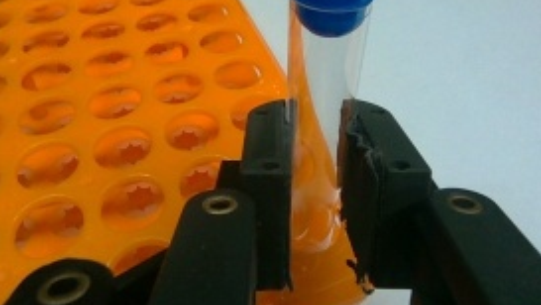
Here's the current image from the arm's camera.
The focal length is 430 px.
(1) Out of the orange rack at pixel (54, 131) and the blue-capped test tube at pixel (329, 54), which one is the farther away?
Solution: The orange rack.
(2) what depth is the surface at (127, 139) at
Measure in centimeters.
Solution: About 14.4 centimeters.
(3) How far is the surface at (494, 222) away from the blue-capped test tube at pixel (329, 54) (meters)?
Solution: About 0.039 meters.
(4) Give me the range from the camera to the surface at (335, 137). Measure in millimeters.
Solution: About 88 millimeters.
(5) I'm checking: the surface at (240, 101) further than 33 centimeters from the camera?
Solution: Nope.
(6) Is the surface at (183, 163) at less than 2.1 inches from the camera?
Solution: Nope.
